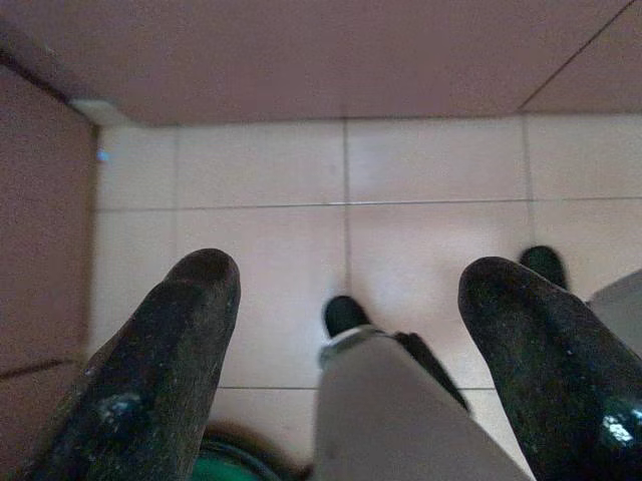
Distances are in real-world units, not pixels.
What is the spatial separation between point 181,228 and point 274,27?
368 millimetres

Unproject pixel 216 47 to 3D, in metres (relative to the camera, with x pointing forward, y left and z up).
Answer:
(0.447, 0.120, 0.211)

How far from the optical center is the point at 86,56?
1.532ft

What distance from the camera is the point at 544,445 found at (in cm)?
7.0

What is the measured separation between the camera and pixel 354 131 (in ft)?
2.147

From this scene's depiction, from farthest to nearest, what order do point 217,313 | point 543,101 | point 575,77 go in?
point 543,101 → point 575,77 → point 217,313

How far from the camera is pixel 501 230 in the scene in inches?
24.53

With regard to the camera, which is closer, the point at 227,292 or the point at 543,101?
the point at 227,292

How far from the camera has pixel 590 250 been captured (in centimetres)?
61.1

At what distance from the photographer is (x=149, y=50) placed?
1.487 ft

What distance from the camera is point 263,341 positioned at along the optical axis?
25.06 inches

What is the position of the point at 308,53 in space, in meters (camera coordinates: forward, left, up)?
(0.460, 0.019, 0.211)

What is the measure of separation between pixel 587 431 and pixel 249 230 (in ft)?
2.020

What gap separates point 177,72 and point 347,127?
0.892 ft

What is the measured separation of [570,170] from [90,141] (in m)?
0.753

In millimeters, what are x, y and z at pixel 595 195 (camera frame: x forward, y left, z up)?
(616, -414, 65)

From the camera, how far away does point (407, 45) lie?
44.8 cm

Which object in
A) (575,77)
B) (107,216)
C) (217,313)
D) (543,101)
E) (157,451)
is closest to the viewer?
(157,451)

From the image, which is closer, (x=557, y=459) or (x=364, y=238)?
(x=557, y=459)

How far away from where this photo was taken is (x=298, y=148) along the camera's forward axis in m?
0.657

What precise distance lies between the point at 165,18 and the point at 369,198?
0.369 metres

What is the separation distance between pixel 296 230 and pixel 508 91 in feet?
1.216

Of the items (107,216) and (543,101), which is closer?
(543,101)
